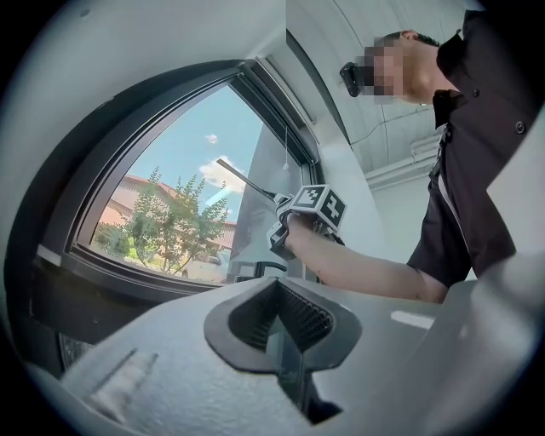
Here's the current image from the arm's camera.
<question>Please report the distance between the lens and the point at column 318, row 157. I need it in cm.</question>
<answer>85</answer>
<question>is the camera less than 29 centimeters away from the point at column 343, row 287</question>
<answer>Yes.</answer>
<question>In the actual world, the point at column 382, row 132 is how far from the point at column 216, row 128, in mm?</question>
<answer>2196</answer>
